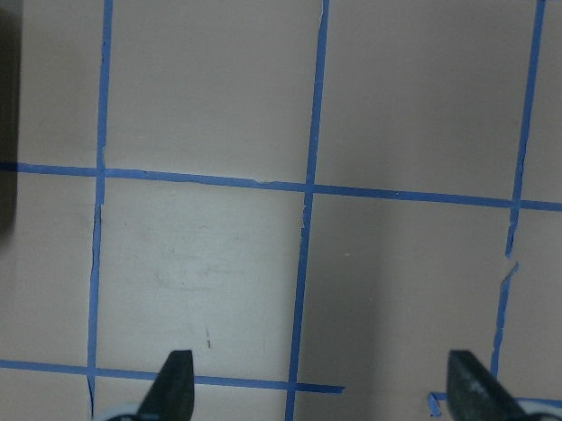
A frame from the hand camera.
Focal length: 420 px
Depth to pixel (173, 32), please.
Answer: 465 millimeters.
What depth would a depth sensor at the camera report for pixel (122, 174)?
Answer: 479 millimeters.
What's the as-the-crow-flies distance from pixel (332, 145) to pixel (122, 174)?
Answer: 242 millimeters.
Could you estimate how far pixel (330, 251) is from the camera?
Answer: 486 millimeters.
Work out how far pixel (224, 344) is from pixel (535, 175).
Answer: 414 millimeters.
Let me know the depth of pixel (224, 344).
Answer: 496 millimeters.
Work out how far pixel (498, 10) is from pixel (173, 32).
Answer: 364 millimeters.
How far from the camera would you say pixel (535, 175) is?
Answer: 478 millimeters.
